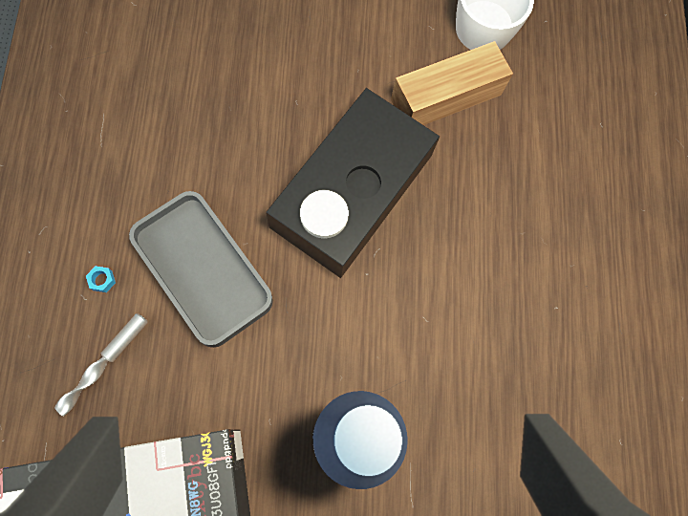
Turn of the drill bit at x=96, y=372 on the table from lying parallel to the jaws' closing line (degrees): 52
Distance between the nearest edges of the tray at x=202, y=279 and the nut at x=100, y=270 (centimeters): 2
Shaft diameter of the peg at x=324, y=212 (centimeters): 3
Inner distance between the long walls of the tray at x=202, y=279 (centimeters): 5
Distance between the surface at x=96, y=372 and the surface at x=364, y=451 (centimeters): 23
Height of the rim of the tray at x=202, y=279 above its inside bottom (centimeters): 1
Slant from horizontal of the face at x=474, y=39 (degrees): 81
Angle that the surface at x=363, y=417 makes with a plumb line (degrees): 90
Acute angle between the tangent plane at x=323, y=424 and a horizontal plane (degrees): 69
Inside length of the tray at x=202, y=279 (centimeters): 10
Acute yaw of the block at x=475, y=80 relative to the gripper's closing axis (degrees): 24
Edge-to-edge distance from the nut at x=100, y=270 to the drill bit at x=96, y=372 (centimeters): 3
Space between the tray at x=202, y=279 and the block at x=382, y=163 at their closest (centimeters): 3
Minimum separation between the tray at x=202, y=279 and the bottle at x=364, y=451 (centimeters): 8
